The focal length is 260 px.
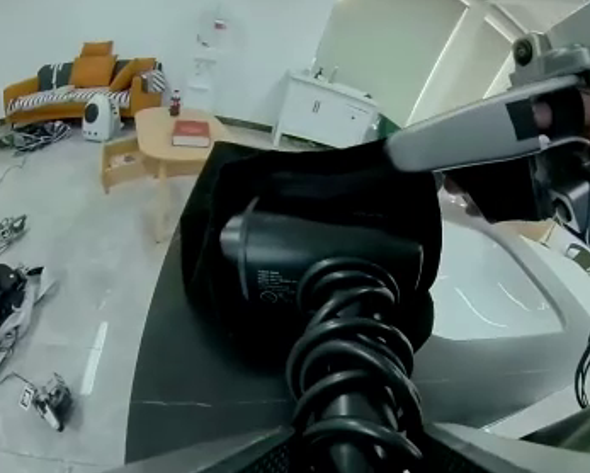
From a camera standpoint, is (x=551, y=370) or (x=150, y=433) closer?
(x=150, y=433)

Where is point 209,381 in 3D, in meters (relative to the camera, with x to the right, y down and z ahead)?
(-0.055, 0.083, 0.138)

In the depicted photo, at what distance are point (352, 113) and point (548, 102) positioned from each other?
322.3cm

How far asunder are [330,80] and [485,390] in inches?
143.45

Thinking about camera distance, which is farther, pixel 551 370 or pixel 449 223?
pixel 449 223

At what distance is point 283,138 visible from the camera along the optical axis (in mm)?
3217

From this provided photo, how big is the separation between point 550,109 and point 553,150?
0.044 meters

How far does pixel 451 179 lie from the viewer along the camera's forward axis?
0.509ft

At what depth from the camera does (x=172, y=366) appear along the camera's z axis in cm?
14.1

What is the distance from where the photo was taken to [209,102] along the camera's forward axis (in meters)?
2.864

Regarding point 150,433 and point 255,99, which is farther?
point 255,99

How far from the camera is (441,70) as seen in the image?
3.101m

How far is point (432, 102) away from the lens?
338.5 cm

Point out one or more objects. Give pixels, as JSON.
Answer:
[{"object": "dryer", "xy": [313, 257]}, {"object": "bag", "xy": [310, 177]}]

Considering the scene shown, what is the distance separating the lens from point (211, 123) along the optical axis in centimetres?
160.7

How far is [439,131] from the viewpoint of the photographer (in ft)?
0.381

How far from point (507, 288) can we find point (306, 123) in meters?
2.952

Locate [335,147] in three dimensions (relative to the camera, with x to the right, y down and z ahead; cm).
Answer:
(46.8, -111.1, 319.3)
